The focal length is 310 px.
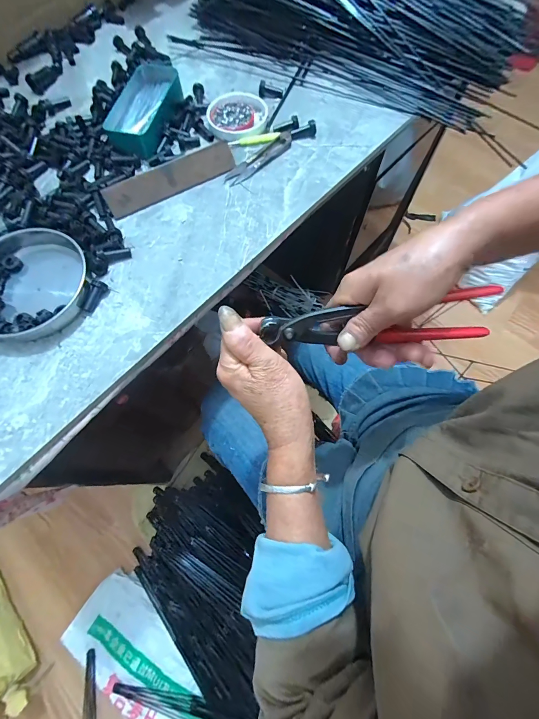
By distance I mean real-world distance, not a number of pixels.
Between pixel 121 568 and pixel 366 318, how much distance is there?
109.0 centimetres

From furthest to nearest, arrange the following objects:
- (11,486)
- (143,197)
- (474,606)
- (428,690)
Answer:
(143,197) → (11,486) → (474,606) → (428,690)

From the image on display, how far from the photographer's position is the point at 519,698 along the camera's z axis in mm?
127

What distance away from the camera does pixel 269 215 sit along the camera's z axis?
41.6 centimetres

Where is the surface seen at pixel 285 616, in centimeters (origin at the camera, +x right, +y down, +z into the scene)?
(1.1, 18.1, 22.1)

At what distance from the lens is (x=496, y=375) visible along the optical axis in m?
1.18

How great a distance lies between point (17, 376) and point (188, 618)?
0.79 meters

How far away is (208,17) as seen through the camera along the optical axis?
22.58 inches

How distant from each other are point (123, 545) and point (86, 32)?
4.121 feet

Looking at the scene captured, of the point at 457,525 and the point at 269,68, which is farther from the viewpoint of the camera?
the point at 269,68

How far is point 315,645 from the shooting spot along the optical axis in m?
0.22

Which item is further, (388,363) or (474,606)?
(388,363)

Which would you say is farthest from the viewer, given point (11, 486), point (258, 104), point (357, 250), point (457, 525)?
point (357, 250)

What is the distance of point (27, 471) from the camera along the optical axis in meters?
0.32

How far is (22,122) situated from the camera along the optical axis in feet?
1.62

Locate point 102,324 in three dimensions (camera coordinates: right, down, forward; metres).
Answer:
(-0.193, -0.041, 0.362)

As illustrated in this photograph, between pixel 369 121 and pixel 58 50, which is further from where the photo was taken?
pixel 58 50

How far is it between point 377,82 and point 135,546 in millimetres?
1278

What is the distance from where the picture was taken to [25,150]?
1.478 ft

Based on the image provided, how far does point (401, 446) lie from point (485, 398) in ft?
0.46

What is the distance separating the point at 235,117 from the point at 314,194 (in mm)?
186

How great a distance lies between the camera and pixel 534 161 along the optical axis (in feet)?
3.42

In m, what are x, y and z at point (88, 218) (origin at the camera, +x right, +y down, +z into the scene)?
(-0.235, -0.183, 0.405)
